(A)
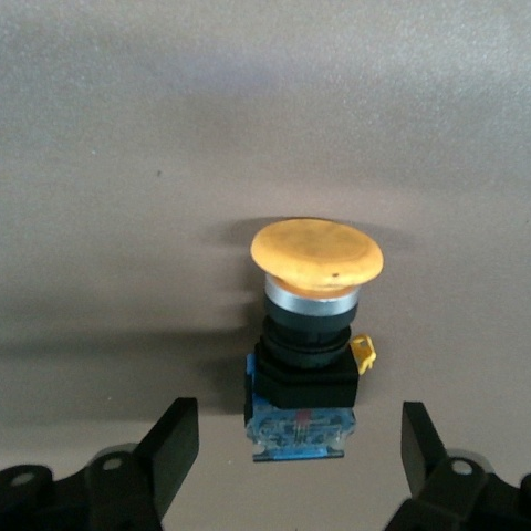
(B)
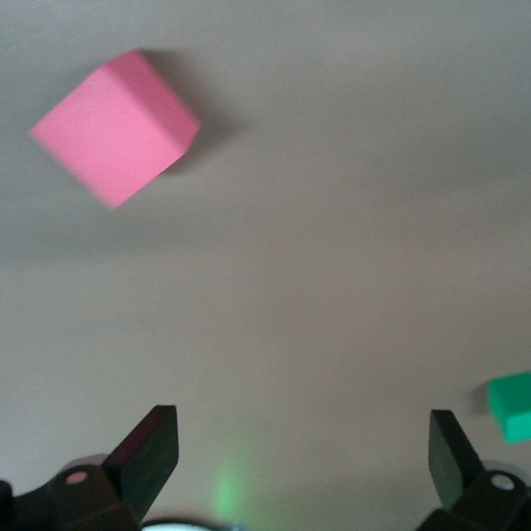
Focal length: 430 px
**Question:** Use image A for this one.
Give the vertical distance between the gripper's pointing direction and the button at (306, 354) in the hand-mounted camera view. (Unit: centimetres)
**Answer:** Up 4.0 centimeters.

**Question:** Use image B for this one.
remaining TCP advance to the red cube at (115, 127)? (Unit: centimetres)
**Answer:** 8.1 centimeters.

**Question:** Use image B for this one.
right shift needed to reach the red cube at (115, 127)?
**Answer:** No.

